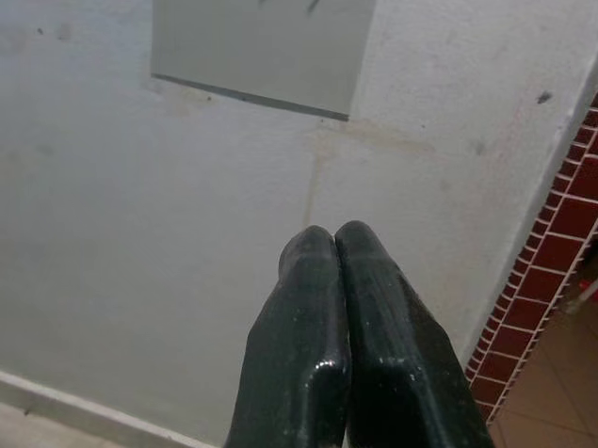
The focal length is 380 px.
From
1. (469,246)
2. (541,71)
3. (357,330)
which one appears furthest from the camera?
(469,246)

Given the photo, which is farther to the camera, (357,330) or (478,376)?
(478,376)

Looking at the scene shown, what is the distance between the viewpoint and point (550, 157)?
473 mm

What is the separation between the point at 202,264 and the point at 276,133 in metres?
0.263

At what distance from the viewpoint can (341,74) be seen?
1.590 feet

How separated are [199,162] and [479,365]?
51.2 cm

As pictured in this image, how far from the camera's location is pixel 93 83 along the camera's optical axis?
57.2cm

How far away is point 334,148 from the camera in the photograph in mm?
525

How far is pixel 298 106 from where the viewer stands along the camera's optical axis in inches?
20.21

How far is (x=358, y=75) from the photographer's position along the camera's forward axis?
0.481 metres

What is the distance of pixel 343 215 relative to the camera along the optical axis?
559 mm

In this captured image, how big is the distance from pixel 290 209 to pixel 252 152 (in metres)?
0.099

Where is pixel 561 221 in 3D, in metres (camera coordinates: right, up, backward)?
(0.305, 0.003, -0.447)

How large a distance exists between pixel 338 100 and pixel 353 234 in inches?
17.42

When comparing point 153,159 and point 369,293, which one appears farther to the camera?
point 153,159

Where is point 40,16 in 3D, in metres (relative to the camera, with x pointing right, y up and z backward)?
(-0.371, 0.299, -0.551)

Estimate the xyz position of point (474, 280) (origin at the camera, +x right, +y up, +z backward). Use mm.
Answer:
(252, -82, -554)

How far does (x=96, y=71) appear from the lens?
0.563 m

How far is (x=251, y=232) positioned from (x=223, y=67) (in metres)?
0.243

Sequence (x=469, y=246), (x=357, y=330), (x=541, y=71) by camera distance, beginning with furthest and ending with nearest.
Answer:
1. (x=469, y=246)
2. (x=541, y=71)
3. (x=357, y=330)

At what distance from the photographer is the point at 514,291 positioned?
0.500 meters

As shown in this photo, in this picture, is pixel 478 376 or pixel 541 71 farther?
pixel 478 376

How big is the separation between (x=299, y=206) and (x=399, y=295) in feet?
1.657
